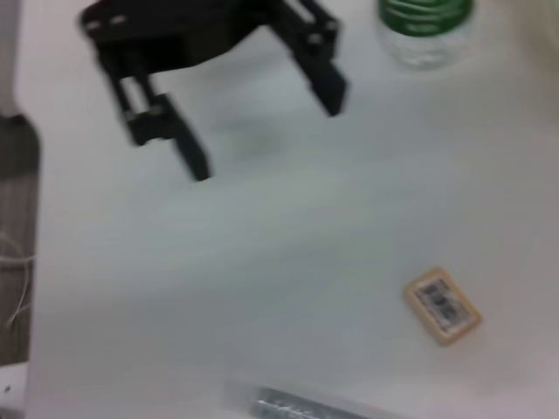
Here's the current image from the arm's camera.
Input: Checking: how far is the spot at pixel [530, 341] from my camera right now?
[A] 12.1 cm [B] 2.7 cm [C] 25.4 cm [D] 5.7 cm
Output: [C]
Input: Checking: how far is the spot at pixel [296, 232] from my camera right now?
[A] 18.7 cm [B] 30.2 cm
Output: [B]
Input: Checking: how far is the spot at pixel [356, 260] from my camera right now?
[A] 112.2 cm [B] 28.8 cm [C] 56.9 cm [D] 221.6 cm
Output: [B]
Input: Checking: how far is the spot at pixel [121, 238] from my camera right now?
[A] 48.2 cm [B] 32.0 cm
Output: [B]
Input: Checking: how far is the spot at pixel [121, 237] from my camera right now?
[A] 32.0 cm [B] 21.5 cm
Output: [A]
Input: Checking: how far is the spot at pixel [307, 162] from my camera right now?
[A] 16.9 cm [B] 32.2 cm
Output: [B]
